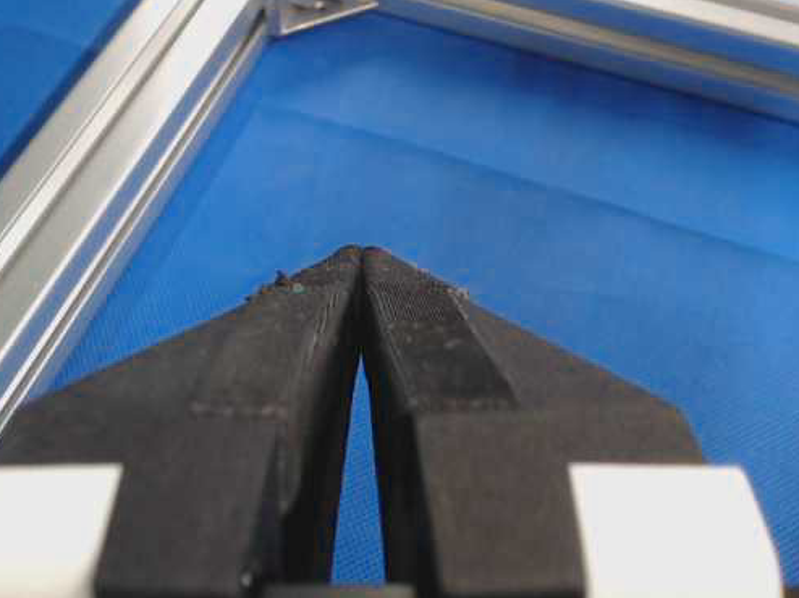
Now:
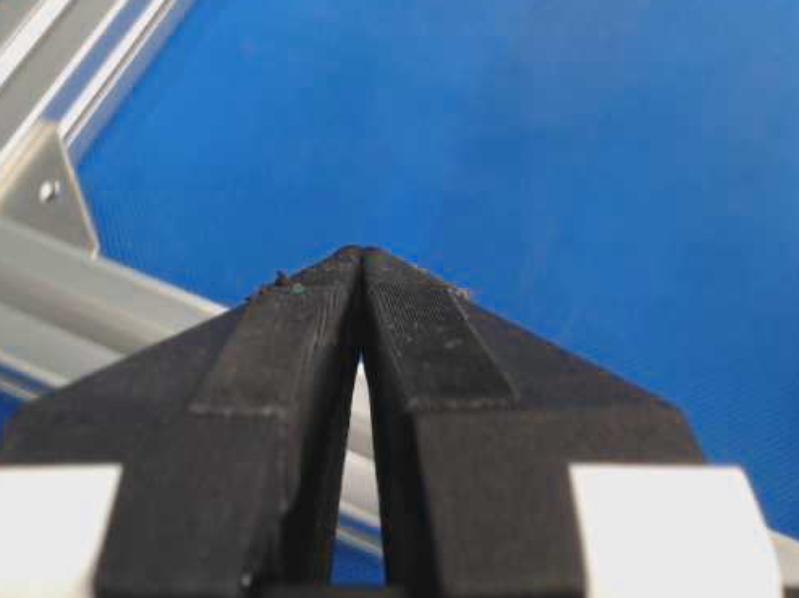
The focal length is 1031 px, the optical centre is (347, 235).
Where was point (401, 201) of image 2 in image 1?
out of view
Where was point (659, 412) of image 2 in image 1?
on the gripper
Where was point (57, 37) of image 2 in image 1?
out of view
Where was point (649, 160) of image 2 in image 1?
out of view
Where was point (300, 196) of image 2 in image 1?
out of view
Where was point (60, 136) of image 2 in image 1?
out of view
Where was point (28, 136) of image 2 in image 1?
out of view
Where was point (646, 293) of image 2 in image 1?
out of view
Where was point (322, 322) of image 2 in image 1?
on the gripper
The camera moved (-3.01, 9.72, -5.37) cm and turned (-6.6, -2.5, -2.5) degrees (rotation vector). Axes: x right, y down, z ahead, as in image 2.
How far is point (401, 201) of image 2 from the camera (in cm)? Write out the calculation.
Same point in image 1: out of view, so can't triangulate
Depth ≈ 25.3 cm
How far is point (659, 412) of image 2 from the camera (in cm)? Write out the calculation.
Same point in image 1: it moves with the camera, so can't triangulate
Depth ≈ 7.5 cm
